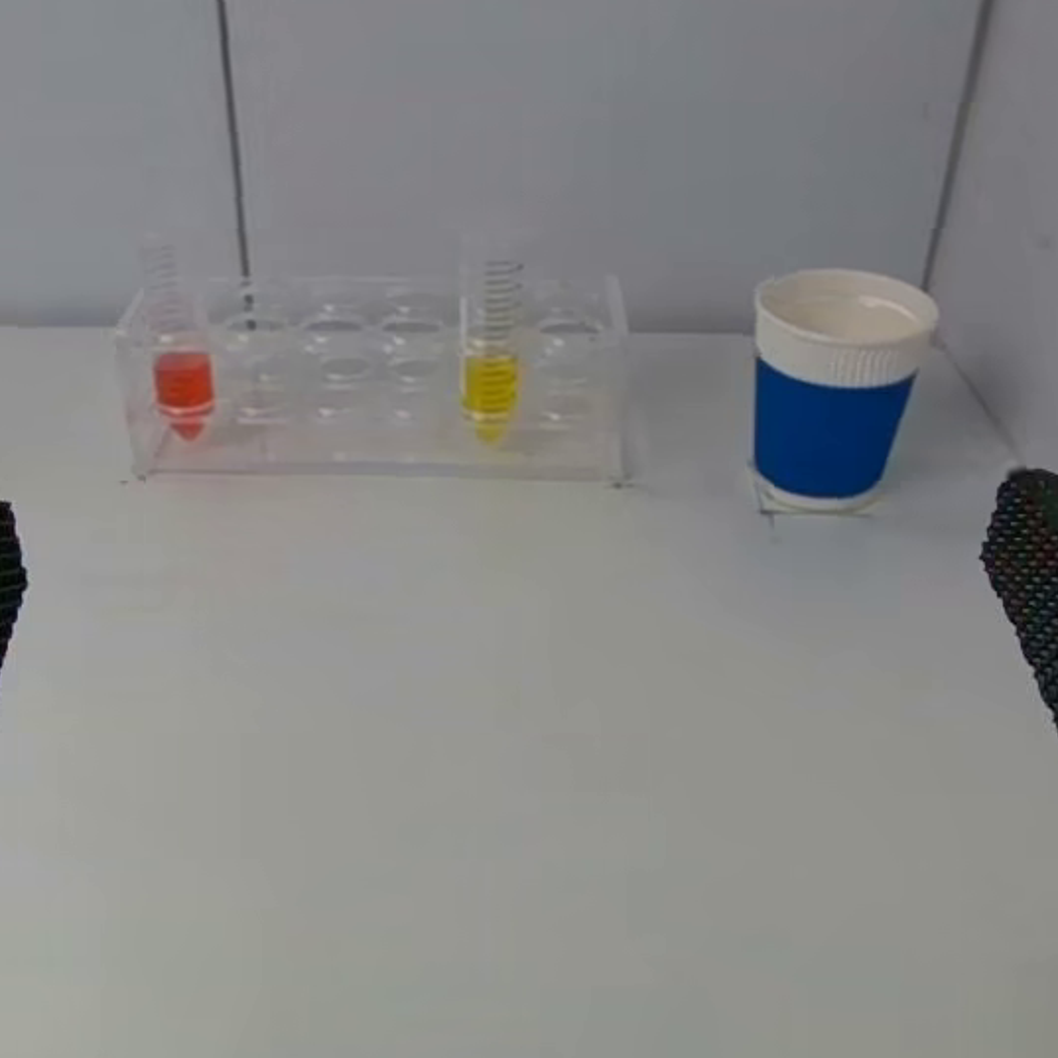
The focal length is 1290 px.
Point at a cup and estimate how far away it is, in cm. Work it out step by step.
Position in the image: (846, 320)
Edge pixels: (841, 509), (848, 271)
Span in pixels = sqrt((848 - 841)**2 + (509 - 271)**2) = 238 px
Actual span ~ 10.9 cm
Distance from the camera = focal length * actual span / span in pixels = 1290 * 10.9 / 238 = 59.1 cm
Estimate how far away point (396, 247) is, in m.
0.746
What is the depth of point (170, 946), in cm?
39.7
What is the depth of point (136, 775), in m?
0.459
